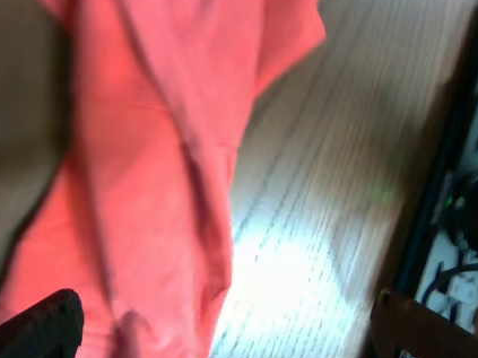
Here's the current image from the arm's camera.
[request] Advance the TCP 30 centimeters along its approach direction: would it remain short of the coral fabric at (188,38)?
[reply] No
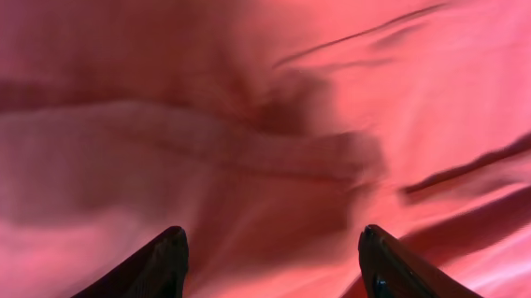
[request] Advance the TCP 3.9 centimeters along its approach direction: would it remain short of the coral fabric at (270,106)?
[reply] Yes
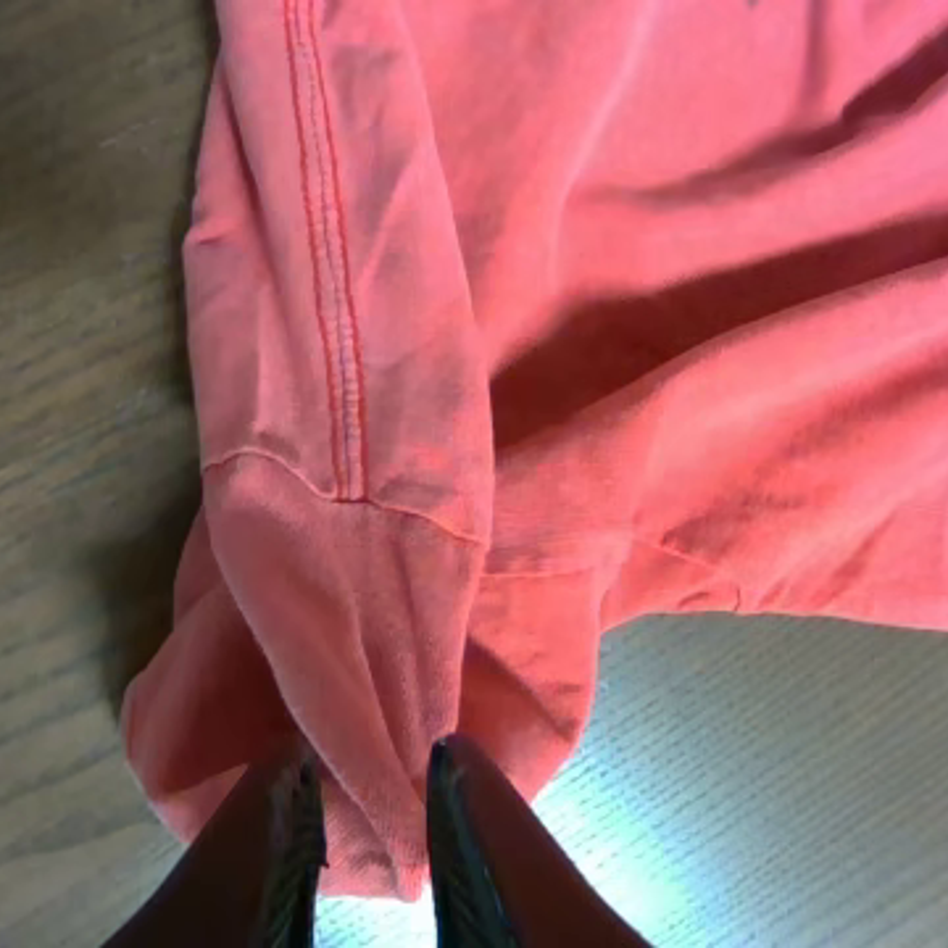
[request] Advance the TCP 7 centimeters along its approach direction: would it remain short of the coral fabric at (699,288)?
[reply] Yes
